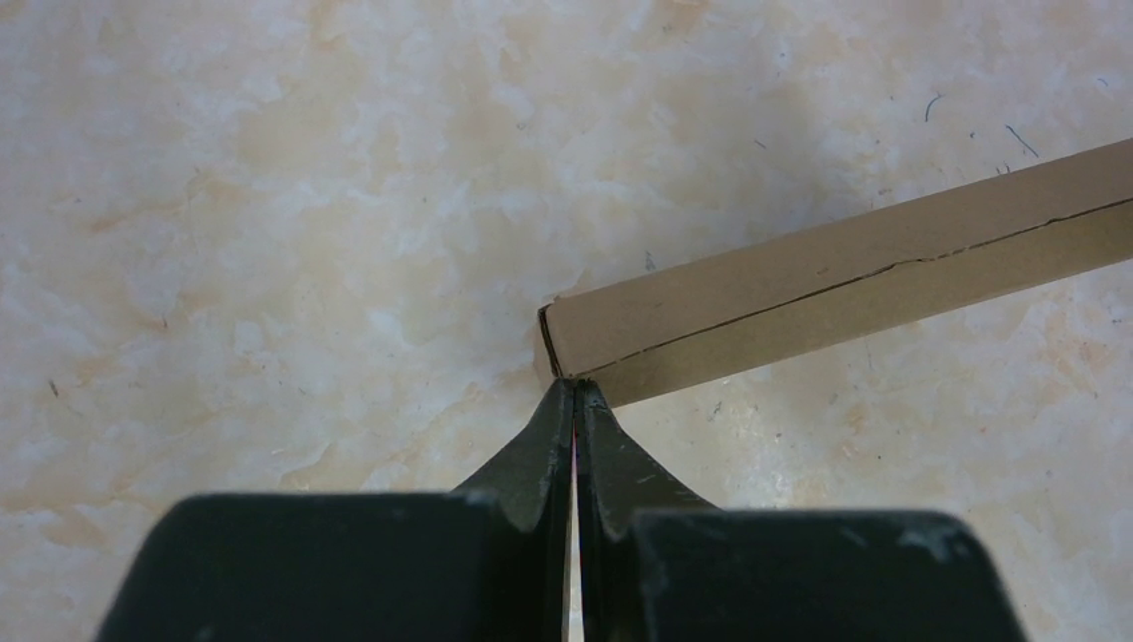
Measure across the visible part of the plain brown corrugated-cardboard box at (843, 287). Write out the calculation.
Real size ~ 3.2 cm
Edges: (826, 225), (857, 336)
Size in the image = sqrt((857 - 826)**2 + (336 - 225)**2) = 115 px
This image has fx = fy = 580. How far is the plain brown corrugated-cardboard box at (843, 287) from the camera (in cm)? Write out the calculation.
Distance from the camera = focal length * real size / size in the image = 580 * 3.2 / 115 = 16.1 cm
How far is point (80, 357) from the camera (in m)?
0.27
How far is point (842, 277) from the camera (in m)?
0.15
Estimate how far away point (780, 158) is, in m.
0.31
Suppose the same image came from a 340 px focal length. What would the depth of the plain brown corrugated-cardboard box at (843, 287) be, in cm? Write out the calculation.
Distance from the camera = focal length * real size / size in the image = 340 * 3.2 / 115 = 9.5 cm
